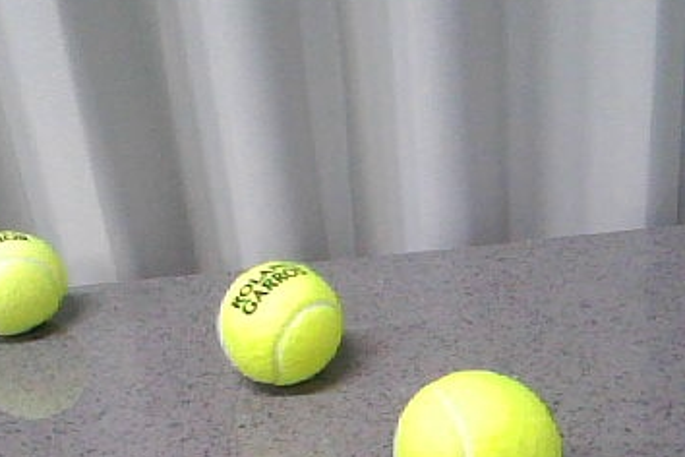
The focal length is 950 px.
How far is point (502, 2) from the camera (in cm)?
63.5
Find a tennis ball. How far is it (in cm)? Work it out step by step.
Position in the image: (476, 440)
Endpoints: (393, 453), (560, 453)
Span in pixels = 560 - 393 = 167 px
Physical span ≈ 6.6 cm
Depth = focal length * physical span / span in pixels = 950 * 6.6 / 167 = 37.5 cm
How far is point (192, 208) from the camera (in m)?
0.71
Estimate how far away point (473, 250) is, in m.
0.67
